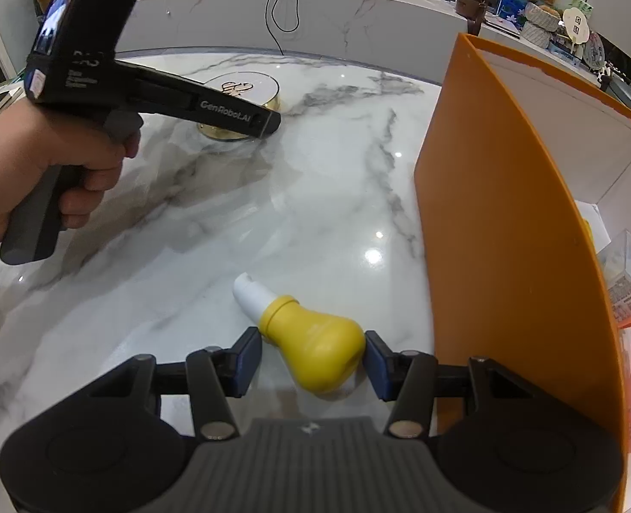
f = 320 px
what is distance of pixel (240, 158) to the camera
[a] 141 mm
[b] 233 mm
[c] 384 mm
[d] 633 mm

b

please estimate depth for pixel (291, 11)
[a] 244 mm
[b] 484 mm
[c] 963 mm
[d] 1914 mm

c

Could you estimate how far pixel (347, 336) is from the camera?
[a] 82 mm
[b] 115 mm

b

Report the point-to-point distance between pixel (308, 99) and pixel (240, 158).
[a] 408 mm
[b] 49 mm
[c] 201 mm
[d] 99 mm

d

Distance of pixel (308, 99) from the lens?
[a] 514 mm
[b] 276 mm

b

i need the depth for pixel (116, 224)
[a] 353 mm
[b] 1089 mm
[c] 201 mm
[d] 620 mm

c

Check which of pixel (434, 3) and pixel (201, 324) is farther from the camera.
[a] pixel (201, 324)
[b] pixel (434, 3)

b

